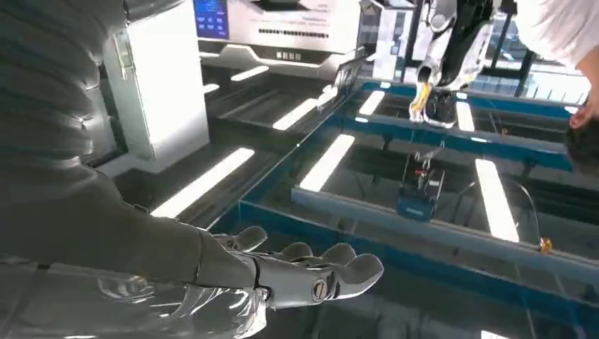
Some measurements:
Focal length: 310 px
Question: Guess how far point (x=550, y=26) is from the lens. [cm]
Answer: ~76.3 centimetres

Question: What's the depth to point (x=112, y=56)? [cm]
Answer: ~276.5 centimetres

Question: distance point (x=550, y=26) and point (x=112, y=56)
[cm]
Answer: ~315.7 centimetres

